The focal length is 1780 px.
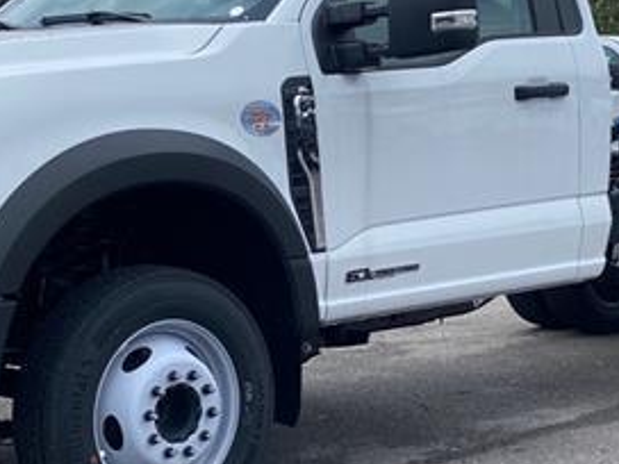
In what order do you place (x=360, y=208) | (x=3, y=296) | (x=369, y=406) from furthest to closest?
(x=369, y=406) → (x=360, y=208) → (x=3, y=296)

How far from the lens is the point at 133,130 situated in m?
5.64

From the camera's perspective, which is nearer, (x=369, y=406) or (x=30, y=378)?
(x=30, y=378)

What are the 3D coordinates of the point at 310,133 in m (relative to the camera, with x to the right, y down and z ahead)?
(0.00, -0.34, 6.15)

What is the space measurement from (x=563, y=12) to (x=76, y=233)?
7.59 ft

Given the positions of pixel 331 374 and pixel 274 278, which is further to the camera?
pixel 331 374

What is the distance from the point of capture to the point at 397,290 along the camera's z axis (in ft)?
21.3

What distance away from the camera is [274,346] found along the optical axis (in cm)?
636

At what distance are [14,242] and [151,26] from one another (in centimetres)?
113

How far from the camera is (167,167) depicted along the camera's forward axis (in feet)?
18.6

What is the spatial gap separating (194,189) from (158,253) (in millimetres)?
532

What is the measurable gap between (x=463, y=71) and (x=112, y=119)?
1594 millimetres

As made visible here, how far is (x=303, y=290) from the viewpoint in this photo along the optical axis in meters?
6.14

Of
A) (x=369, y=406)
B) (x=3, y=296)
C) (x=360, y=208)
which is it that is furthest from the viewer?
(x=369, y=406)

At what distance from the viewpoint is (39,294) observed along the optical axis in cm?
595

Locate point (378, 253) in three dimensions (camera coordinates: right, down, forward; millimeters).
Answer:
(250, 78, 6409)

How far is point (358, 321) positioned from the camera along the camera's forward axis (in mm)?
6548

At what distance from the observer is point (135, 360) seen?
5.81 metres

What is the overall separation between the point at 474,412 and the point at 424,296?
1.71m

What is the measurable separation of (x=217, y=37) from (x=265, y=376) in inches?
45.7

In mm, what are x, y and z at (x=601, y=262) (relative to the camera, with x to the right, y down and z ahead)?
(1215, 128, 7372)

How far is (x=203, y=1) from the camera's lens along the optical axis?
21.0ft
